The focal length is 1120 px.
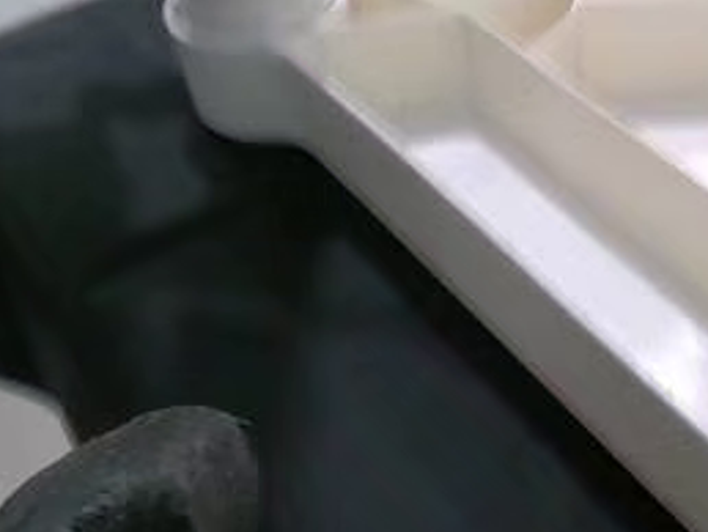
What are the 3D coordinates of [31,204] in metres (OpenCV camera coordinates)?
(-0.091, -0.017, 0.338)

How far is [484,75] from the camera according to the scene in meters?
0.312

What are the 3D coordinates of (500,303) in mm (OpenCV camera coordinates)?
(34, 9, 255)

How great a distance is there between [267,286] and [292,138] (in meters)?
0.062

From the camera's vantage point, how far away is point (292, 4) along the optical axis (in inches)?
12.57

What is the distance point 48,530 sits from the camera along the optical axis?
0.248 feet

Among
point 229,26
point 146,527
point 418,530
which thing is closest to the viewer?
point 146,527

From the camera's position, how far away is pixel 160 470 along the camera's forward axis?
86 mm

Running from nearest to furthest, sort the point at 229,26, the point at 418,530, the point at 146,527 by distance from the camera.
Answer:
the point at 146,527 < the point at 418,530 < the point at 229,26

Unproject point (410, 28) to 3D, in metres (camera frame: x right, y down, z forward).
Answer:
(0.016, -0.067, 0.317)

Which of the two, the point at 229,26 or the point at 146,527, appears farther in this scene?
the point at 229,26

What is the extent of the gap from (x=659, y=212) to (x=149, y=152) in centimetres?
15.9

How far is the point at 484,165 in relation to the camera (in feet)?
0.991

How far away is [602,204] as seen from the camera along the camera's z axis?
0.907ft

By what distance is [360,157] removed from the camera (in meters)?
0.297

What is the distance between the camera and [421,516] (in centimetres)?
22.8

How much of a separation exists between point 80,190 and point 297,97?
68 millimetres

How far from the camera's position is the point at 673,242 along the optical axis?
255 millimetres

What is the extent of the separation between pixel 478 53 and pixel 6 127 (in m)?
0.154

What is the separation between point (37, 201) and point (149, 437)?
25.8 cm

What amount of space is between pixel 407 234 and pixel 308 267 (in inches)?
1.07

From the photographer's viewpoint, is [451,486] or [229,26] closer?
[451,486]
